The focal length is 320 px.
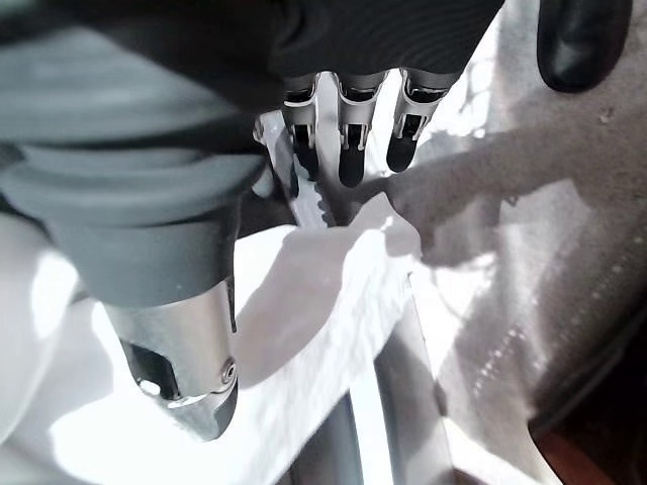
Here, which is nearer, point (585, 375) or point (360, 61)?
point (360, 61)

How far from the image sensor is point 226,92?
5.3 centimetres

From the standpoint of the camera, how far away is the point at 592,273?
35.2cm

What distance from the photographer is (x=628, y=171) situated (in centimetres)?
32.3

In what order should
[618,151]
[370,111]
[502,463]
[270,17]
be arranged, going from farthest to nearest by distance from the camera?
1. [502,463]
2. [618,151]
3. [370,111]
4. [270,17]

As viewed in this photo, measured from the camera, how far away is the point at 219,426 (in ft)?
0.308

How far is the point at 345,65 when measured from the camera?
0.263 ft

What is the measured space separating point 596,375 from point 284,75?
1.532ft

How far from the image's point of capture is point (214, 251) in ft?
0.233

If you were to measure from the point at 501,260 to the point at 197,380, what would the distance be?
41.1 centimetres

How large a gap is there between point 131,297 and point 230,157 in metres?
0.037

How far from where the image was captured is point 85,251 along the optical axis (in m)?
0.063

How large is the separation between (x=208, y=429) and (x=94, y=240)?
61mm

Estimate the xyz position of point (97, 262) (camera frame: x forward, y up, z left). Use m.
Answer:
(0.064, -0.001, 0.042)

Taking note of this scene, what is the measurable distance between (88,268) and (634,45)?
1.615ft

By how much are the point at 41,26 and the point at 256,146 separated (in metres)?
0.035

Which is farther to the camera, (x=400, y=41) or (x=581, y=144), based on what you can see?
(x=581, y=144)

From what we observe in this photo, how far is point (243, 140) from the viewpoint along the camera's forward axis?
2.43 inches

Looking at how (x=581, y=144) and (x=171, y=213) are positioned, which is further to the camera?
(x=581, y=144)

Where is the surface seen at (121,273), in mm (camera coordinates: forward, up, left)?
(66, -3, 38)

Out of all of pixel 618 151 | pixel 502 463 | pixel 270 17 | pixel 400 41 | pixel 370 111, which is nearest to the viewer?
pixel 270 17

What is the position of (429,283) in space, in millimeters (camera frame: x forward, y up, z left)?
(453, -36, -171)

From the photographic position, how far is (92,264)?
64 mm
